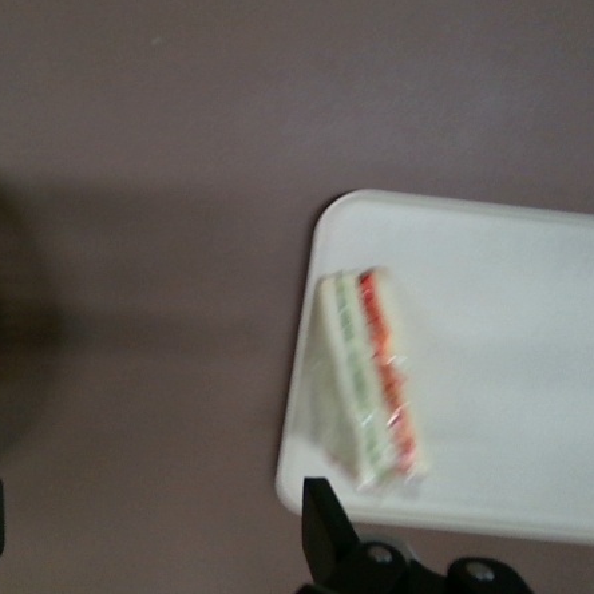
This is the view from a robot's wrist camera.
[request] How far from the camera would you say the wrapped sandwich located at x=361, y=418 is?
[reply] approx. 371 mm
